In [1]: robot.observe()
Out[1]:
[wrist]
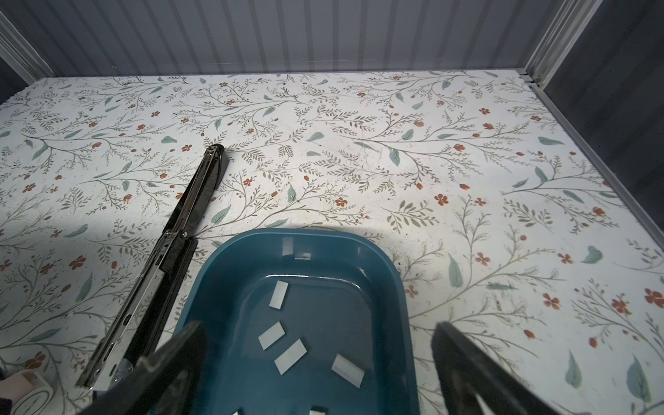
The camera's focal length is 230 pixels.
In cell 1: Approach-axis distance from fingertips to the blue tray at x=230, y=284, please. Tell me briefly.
The blue tray at x=230, y=284: 10.4 centimetres.
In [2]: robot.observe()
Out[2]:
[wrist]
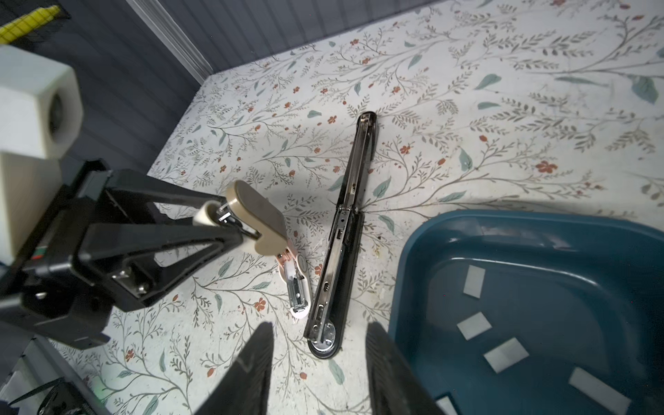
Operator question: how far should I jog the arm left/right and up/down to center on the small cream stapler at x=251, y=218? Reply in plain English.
4.5 centimetres to the left and 0.7 centimetres up, then it's aligned.
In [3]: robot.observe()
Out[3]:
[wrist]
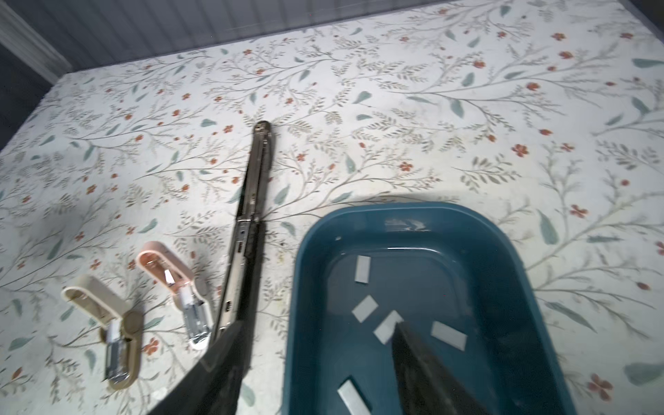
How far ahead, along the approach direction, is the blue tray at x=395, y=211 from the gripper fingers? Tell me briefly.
About 11.2 centimetres along the axis.
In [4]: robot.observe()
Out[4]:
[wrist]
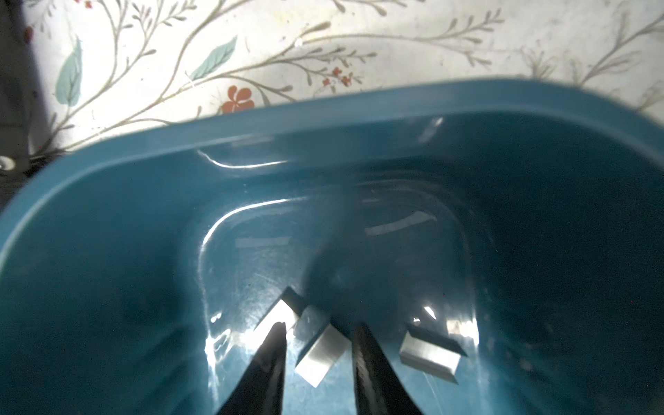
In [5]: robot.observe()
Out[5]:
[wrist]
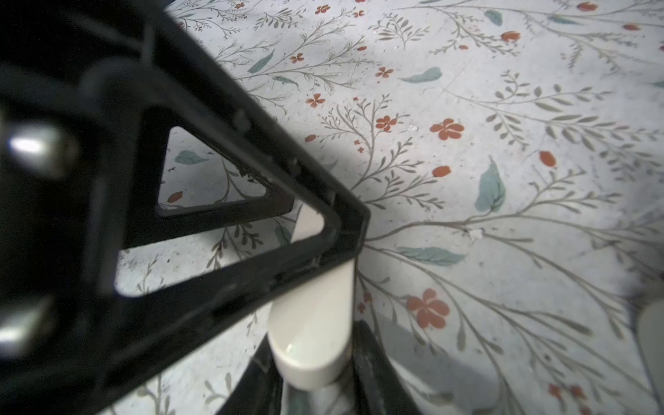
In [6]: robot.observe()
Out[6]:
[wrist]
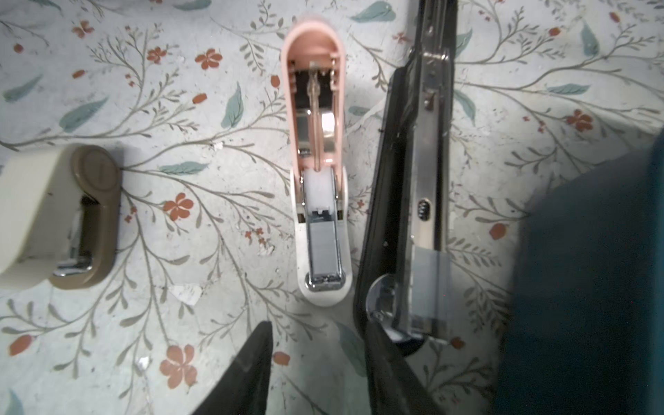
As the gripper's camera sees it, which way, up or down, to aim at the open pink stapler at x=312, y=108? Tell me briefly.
Up, in the image.
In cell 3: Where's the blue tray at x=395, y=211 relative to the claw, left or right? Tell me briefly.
Looks like right.
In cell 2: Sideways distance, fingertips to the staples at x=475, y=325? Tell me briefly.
Should be 13.1 centimetres to the right.
